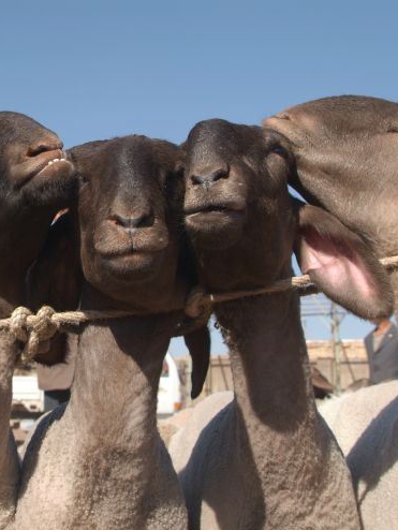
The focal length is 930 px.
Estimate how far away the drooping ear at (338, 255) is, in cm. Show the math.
Edges: (296, 216), (393, 312)
Actual size ≈ 17.6 cm
Apparent size = sqrt((393 - 296)^2 + (312 - 216)^2) = 136 px
Distance = focal length * actual size / apparent size = 930 * 17.6 / 136 = 120.4 cm
